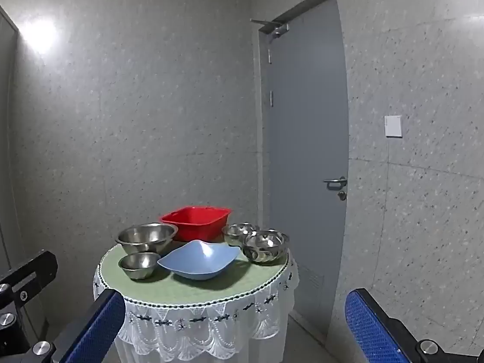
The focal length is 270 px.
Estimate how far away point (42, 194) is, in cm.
140.1
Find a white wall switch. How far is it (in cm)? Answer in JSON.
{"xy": [393, 121], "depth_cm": 89.3}
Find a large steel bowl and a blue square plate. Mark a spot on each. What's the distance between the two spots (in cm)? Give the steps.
Large steel bowl: pixel (264, 246), depth: about 73.0 cm
Blue square plate: pixel (199, 260), depth: about 67.9 cm
Gap across the image: about 17.6 cm
Depth gap = 73.0 - 67.9 = 5.1 cm
Distance = sqrt(gap across the image^2 + depth gap^2) = sqrt(17.6^2 + 5.1^2) = 18.3 cm
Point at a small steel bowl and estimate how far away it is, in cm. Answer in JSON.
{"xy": [139, 265], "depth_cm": 65.7}
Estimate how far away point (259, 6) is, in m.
1.583
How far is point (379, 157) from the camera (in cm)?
100.0
